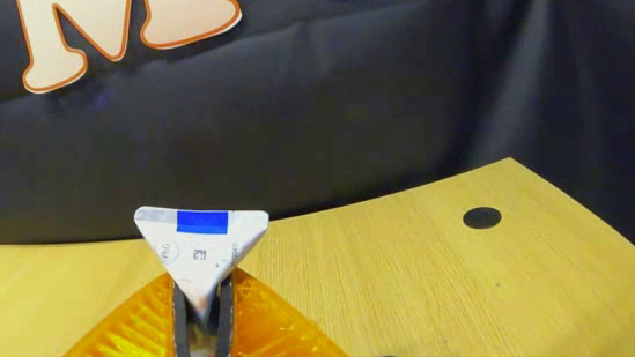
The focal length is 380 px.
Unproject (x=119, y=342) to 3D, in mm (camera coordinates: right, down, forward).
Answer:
(-50, 56, 86)

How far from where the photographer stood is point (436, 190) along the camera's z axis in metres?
0.563

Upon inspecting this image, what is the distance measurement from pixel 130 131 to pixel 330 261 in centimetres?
36.7

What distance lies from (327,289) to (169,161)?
0.327 metres

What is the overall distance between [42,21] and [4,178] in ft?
1.087

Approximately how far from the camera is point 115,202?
0.552 m

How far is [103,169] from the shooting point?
20.67 inches

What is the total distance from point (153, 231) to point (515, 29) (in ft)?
2.360

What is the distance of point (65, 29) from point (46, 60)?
2.56 inches

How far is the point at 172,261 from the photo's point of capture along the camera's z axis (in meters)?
0.127

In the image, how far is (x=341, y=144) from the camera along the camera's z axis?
1.941 ft

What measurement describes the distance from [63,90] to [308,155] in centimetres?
41.0

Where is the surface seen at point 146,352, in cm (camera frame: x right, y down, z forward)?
(-4.1, 5.7, 8.4)

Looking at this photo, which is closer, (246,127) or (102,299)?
(102,299)

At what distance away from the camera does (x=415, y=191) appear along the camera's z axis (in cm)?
57.7

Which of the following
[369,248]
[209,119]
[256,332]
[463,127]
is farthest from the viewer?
[463,127]

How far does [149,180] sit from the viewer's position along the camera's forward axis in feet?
1.803

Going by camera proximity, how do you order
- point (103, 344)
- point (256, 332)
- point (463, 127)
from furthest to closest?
point (463, 127) > point (256, 332) > point (103, 344)

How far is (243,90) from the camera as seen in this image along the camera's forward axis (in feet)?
1.731

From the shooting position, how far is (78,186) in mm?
526

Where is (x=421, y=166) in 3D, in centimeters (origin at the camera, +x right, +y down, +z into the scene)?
(18.5, -1.6, 63.9)

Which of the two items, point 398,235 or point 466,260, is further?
point 398,235

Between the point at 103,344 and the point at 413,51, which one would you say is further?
the point at 413,51
